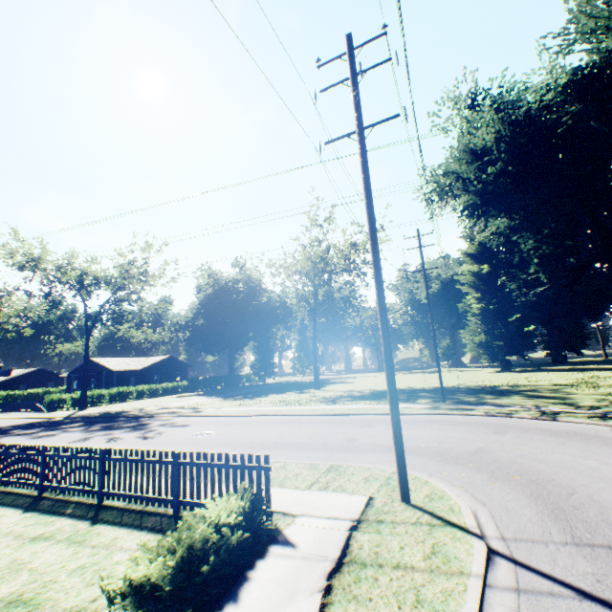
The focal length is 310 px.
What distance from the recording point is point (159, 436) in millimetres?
15734

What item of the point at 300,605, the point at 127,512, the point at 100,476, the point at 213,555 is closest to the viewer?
the point at 300,605

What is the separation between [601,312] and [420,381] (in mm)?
36783

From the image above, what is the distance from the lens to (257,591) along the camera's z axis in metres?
4.11

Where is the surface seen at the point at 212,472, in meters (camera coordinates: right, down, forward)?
(-2.04, 3.65, 6.69)

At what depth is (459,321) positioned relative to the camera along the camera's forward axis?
239 feet

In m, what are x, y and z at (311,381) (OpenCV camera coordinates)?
(1.02, 14.57, 59.38)

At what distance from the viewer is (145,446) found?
13.8 m

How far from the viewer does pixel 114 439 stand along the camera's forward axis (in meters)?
15.9

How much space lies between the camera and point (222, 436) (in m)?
14.6

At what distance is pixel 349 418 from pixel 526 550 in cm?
1247

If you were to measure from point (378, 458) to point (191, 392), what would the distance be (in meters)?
47.8

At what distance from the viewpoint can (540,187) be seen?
1254 inches

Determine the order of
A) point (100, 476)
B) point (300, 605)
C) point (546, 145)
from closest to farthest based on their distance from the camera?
point (300, 605) < point (100, 476) < point (546, 145)

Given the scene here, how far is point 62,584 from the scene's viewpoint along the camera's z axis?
15.4ft

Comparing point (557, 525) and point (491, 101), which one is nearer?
point (557, 525)

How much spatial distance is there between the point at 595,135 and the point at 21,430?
51432 mm

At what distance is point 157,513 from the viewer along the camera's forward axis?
22.6ft

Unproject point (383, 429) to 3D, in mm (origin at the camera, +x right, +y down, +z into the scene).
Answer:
(3422, 5438, 13438)

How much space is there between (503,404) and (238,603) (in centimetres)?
1753

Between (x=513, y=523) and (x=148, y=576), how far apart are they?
5.91 meters

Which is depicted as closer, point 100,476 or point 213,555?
point 213,555

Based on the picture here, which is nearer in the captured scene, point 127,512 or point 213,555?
point 213,555
